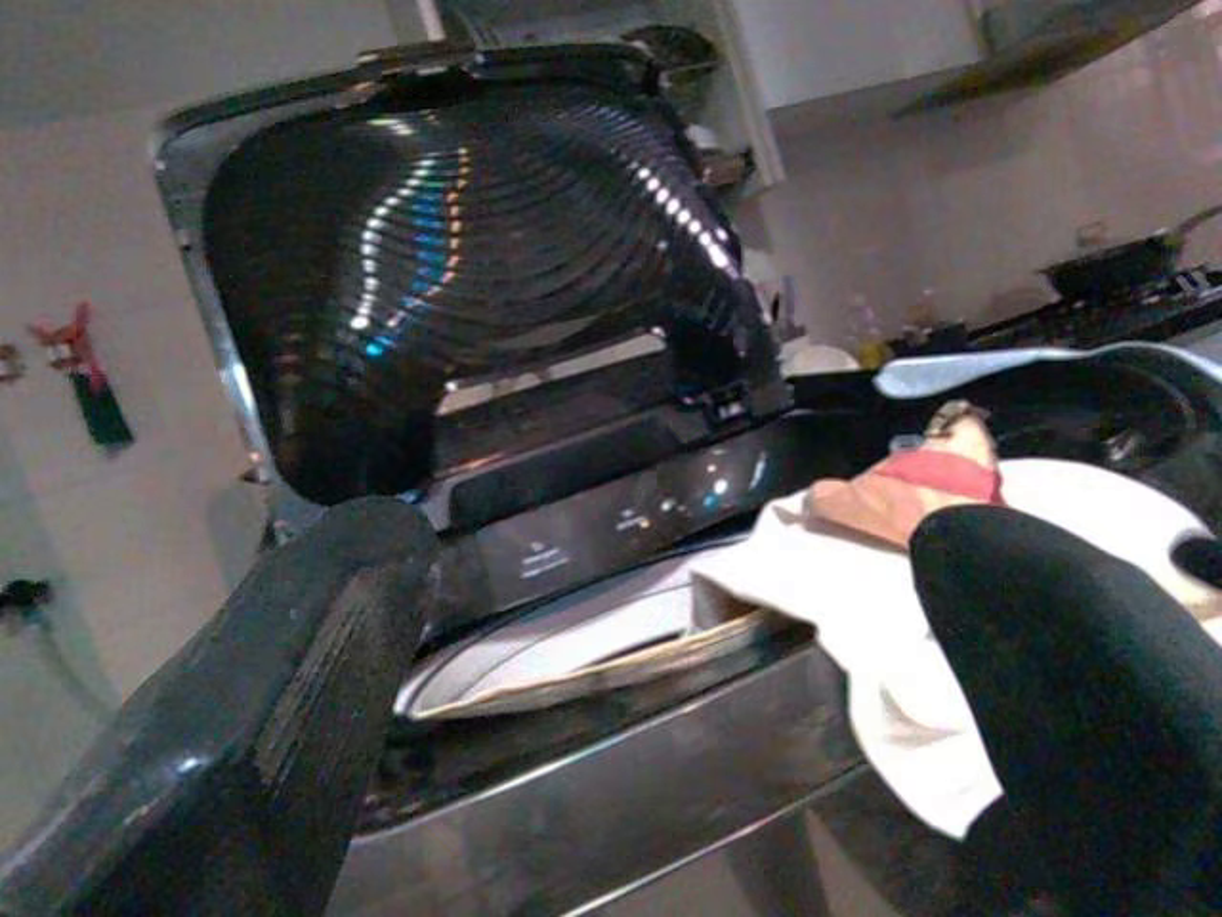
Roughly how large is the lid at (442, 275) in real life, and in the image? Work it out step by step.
True size ≈ 45.0 cm
Edge pixels: (215, 343), (709, 197)
Size in the image = sqrt((709 - 215)^2 + (343 - 197)^2) = 515 px
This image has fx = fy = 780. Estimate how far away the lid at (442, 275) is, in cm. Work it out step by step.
Distance from the camera = focal length * true size / size in the image = 780 * 45.0 / 515 = 68.2 cm
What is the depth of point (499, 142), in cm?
68.7
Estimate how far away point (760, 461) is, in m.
0.791
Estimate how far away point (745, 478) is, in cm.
79.0
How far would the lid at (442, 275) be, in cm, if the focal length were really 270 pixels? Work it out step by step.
Distance from the camera = focal length * true size / size in the image = 270 * 45.0 / 515 = 23.6 cm
